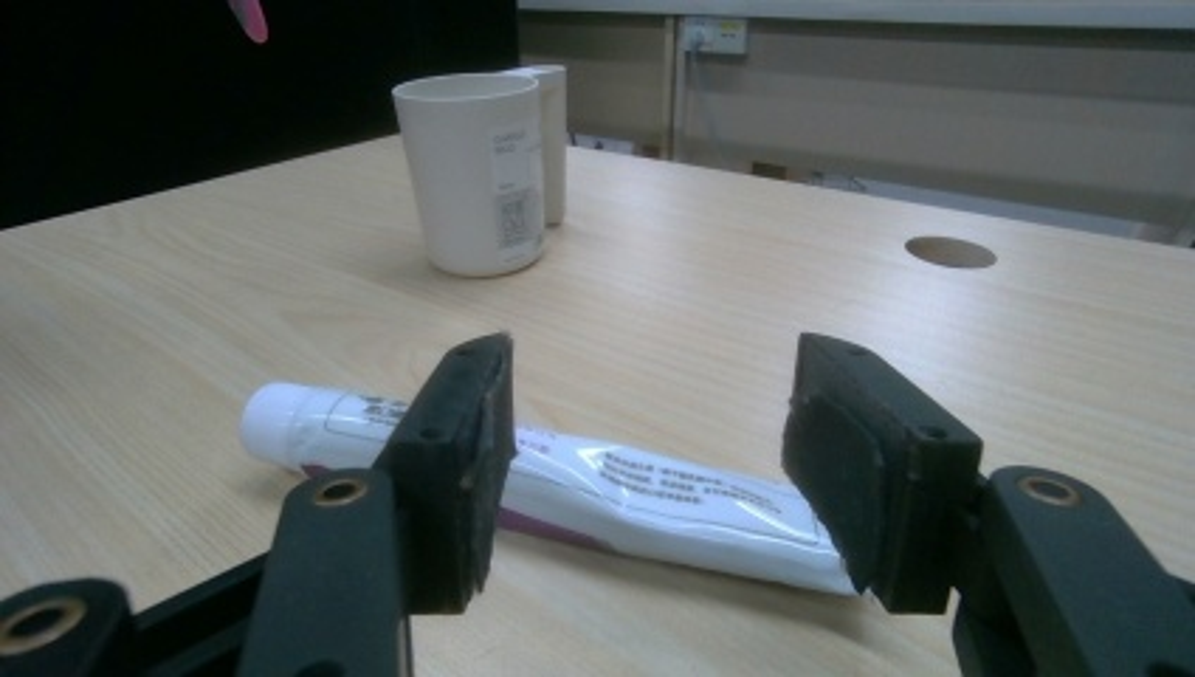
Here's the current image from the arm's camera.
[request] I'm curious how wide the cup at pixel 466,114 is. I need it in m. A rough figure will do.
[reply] about 0.07 meters
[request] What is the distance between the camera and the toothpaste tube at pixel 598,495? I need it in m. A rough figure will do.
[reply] about 0.17 meters
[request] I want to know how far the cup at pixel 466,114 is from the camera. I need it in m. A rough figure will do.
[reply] about 0.29 meters
